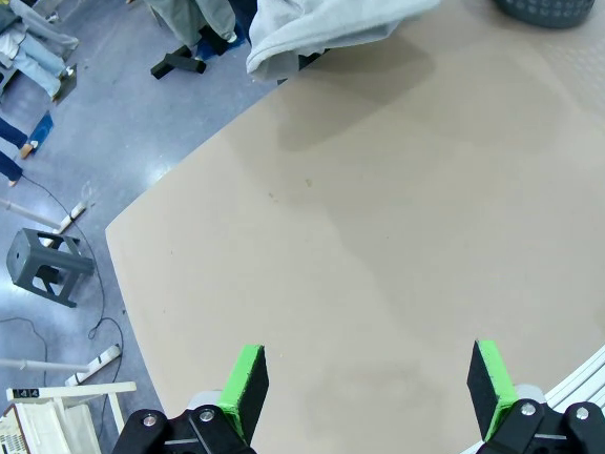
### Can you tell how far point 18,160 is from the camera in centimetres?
259.3 cm, roughly.

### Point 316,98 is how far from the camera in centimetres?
Maybe 56.1 cm.

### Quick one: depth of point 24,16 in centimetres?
Around 211.4 cm.

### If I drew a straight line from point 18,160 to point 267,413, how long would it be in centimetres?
Looks like 332.4 cm.

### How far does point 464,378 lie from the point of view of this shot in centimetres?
Approximately 38.2 cm.

